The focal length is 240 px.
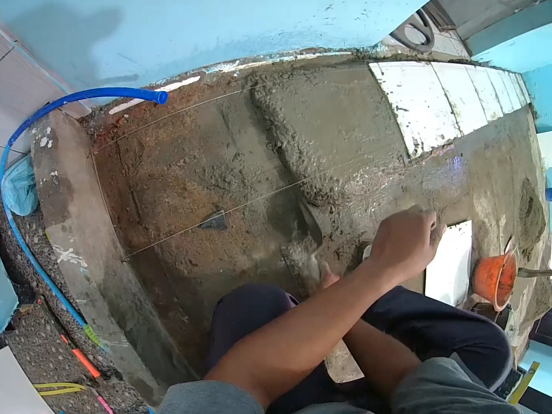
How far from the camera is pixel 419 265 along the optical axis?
27.3 cm

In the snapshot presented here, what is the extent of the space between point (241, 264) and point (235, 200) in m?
0.163

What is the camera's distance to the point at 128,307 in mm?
411

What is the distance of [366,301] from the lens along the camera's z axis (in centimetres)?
27.5

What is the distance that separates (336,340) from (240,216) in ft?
1.337

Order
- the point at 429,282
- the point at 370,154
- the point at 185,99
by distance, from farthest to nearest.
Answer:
the point at 429,282 → the point at 370,154 → the point at 185,99

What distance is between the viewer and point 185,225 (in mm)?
573

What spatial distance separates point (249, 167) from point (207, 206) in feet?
0.477

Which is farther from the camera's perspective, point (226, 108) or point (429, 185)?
point (429, 185)

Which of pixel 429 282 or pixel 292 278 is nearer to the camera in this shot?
pixel 292 278

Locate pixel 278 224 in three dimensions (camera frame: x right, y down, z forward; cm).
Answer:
(0.6, 4.6, 62.7)

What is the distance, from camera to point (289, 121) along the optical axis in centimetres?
59.0

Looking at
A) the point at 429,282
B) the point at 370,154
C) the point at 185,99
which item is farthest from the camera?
the point at 429,282

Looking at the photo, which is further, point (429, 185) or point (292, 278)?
point (429, 185)

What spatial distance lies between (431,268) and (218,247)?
0.749m

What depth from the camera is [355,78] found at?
0.640 meters

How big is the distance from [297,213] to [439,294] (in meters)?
0.677

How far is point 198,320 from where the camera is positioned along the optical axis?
0.564m

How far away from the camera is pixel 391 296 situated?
22.24 inches

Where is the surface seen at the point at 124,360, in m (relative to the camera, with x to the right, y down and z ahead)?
(-0.298, 0.301, 0.335)

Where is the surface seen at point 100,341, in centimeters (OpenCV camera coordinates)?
(-34.1, 26.0, 32.2)

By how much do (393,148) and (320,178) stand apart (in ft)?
0.902

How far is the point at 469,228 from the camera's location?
0.795 meters
